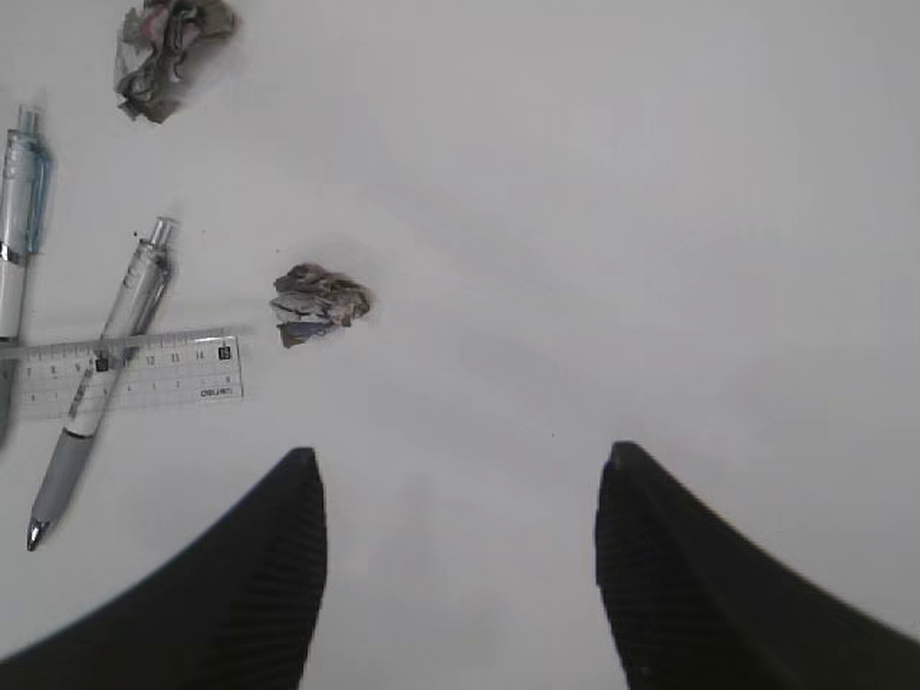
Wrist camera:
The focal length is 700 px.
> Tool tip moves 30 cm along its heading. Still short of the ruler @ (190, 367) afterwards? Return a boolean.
False
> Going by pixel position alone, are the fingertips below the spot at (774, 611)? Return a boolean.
False.
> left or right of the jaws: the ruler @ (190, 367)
Left for the ruler @ (190, 367).
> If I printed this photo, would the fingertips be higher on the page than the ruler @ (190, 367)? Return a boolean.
False.
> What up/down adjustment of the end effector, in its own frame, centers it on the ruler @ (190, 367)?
You'd move 6.4 cm down.
